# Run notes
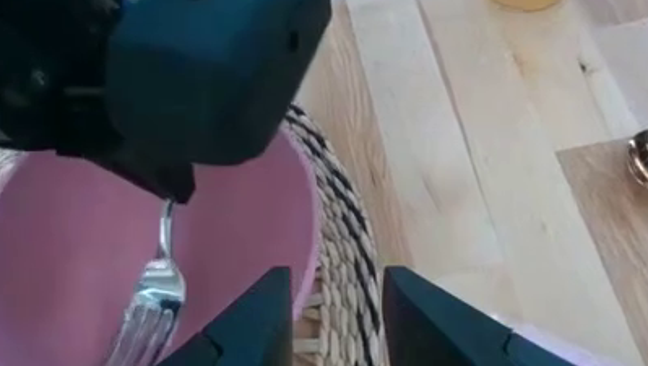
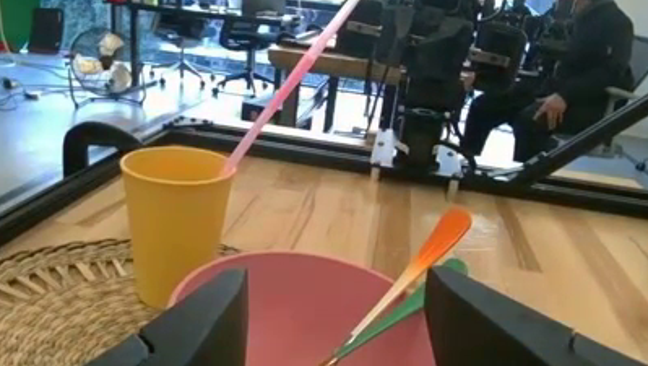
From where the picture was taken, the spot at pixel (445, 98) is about 0.700 m away.
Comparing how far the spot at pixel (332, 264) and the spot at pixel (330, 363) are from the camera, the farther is the spot at pixel (332, 264).
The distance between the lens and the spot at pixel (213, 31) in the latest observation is 4.358 m.
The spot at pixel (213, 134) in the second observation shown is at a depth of 0.800 m.
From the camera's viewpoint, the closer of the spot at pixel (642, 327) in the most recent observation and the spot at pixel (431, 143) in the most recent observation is the spot at pixel (642, 327) in the most recent observation.
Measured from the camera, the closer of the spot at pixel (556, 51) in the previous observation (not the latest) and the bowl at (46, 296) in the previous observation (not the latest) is the bowl at (46, 296) in the previous observation (not the latest).
